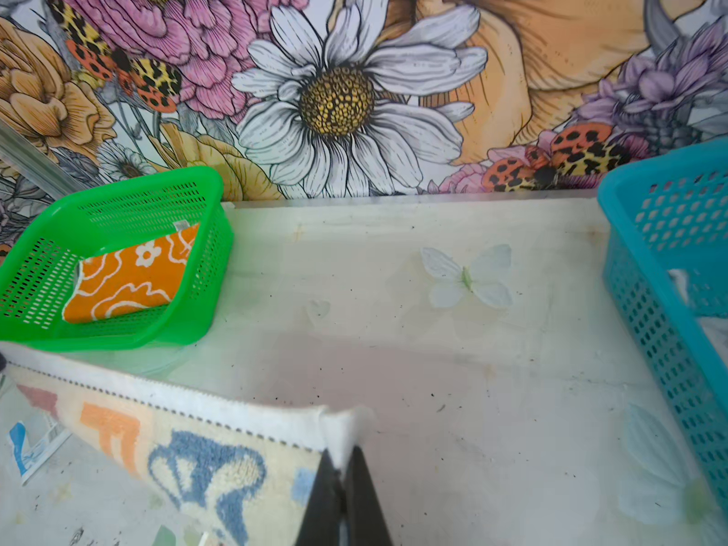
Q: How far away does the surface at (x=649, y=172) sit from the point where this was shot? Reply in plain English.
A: In camera coordinates, the surface at (x=649, y=172) has a depth of 271 millimeters.
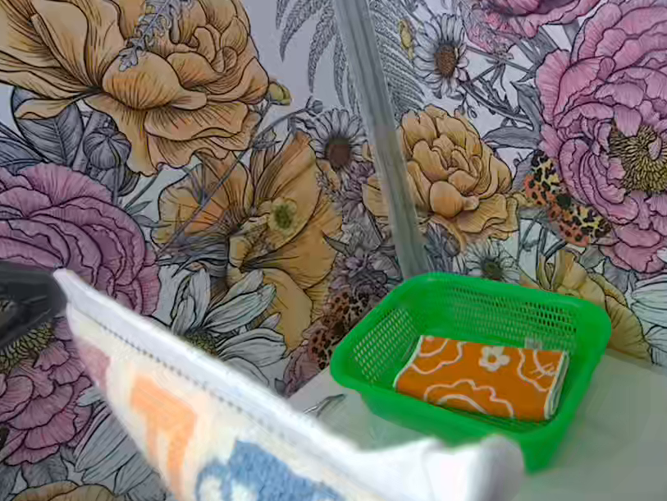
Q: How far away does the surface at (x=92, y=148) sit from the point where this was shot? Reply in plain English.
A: In camera coordinates, the surface at (x=92, y=148) has a depth of 774 millimeters.
